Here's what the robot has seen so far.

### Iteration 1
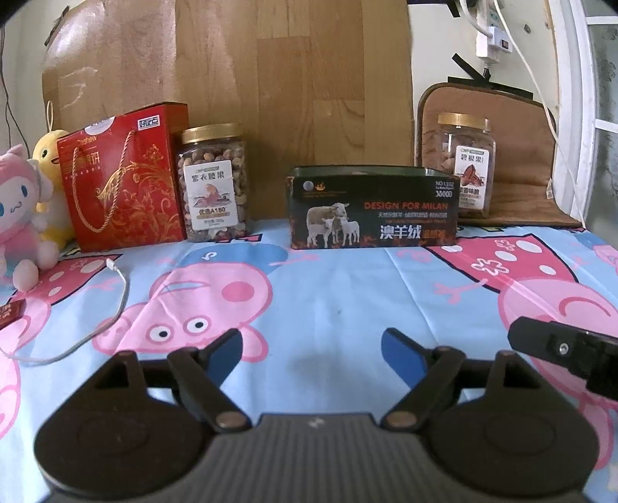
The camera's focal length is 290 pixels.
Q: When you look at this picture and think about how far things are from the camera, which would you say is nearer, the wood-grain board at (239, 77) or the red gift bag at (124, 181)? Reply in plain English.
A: It looks like the red gift bag is nearer.

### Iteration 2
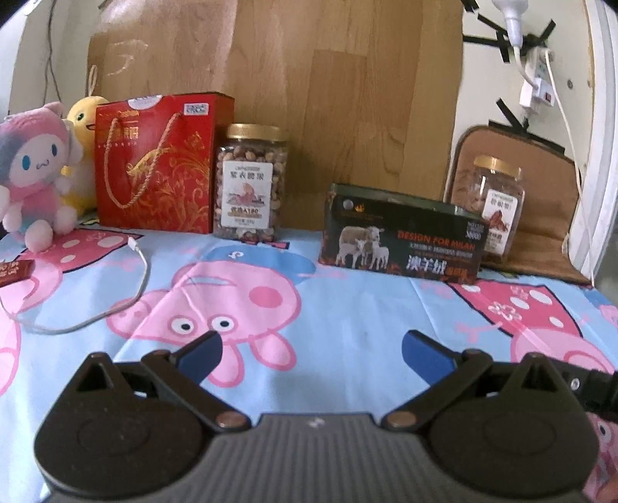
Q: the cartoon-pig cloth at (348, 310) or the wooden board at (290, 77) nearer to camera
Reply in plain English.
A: The cartoon-pig cloth is closer.
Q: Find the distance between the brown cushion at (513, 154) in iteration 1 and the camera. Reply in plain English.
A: It's about 443 mm away.
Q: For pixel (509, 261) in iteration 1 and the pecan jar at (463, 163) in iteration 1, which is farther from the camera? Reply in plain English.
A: The pecan jar at (463, 163) in iteration 1 is the more distant one.
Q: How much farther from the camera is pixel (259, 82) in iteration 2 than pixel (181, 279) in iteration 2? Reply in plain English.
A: Approximately 150 mm.
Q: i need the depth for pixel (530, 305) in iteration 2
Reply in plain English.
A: 279 mm, roughly.
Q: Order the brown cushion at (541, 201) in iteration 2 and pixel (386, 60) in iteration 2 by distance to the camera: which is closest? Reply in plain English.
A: Pixel (386, 60) in iteration 2 is closer to the camera.
